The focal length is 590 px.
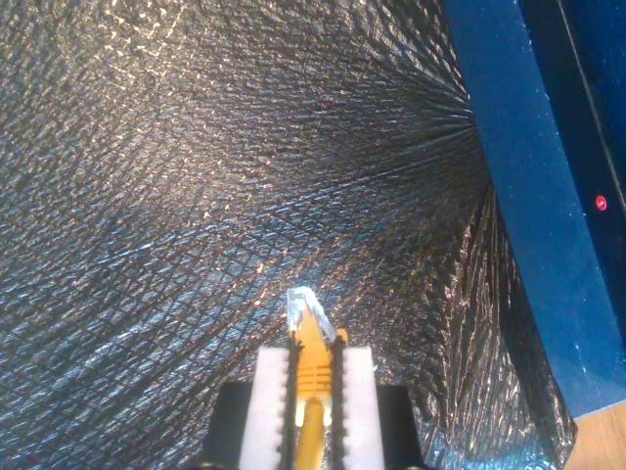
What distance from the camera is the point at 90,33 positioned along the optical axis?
35.8cm

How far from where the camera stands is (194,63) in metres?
0.370

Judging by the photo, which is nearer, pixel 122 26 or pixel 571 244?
pixel 122 26

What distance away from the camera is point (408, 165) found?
39.2cm

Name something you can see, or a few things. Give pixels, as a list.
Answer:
- yellow cable [312, 354]

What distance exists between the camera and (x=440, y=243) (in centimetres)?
38.9

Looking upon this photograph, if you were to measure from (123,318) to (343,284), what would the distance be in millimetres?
132

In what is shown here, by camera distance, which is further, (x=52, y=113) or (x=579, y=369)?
(x=579, y=369)

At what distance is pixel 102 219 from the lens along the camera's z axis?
1.150ft

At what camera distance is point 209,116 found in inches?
14.53

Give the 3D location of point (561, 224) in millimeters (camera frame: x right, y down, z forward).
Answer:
(181, -6, 449)

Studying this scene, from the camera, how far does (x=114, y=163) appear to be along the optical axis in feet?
1.166

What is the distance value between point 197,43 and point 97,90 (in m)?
0.067

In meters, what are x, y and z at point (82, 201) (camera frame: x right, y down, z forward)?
(-0.139, -0.018, 0.350)

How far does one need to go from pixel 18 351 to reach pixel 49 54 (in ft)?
0.563

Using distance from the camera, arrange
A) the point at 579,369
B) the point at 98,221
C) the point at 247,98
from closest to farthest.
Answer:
the point at 98,221 → the point at 247,98 → the point at 579,369

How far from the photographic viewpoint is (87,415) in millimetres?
334

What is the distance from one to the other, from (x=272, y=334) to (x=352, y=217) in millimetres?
89
